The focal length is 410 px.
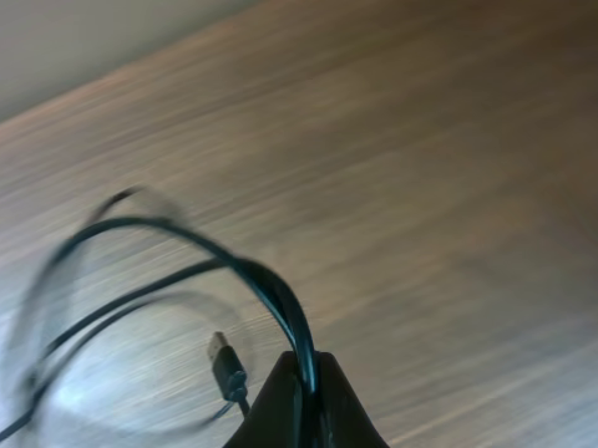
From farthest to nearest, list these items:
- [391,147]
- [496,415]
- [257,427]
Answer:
[391,147]
[496,415]
[257,427]

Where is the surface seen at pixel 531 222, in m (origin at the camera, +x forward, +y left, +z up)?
(0.403, -0.236, 0.002)

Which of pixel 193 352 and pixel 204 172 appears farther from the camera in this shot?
pixel 204 172

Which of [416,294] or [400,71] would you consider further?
[400,71]

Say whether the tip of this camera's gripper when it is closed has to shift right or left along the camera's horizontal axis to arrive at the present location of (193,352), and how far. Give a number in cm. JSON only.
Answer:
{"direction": "left", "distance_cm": 10.8}

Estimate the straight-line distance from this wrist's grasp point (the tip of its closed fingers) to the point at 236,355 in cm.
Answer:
32.6

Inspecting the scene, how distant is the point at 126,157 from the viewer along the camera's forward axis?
473 mm

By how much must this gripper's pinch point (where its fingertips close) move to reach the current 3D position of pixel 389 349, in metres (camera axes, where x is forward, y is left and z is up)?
(0.294, -0.085, -0.087)

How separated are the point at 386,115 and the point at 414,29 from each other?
11.8 centimetres

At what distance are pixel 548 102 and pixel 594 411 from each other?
0.313 m

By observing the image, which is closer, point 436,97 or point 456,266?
point 456,266

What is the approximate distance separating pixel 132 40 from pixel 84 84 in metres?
0.083

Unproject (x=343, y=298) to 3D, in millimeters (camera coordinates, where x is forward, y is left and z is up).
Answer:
(406, -45, -75)

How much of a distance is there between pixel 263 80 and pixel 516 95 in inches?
11.29

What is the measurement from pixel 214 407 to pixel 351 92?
36.5cm

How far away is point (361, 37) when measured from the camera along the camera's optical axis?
478mm

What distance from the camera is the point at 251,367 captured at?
0.399 m

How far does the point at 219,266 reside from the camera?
42.8 cm

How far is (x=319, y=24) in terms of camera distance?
0.489m

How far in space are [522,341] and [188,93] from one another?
1.473 feet

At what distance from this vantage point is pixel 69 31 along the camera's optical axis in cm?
45.0

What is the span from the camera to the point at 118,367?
1.356 feet

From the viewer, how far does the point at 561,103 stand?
1.413ft

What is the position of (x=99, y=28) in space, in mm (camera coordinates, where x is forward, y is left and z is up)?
(460, 227, 223)

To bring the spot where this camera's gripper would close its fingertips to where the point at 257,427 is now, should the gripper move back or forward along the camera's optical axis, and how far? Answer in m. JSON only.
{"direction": "back", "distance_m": 0.035}

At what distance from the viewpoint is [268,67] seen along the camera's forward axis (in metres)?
0.482

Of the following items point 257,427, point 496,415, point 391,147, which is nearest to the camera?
point 257,427
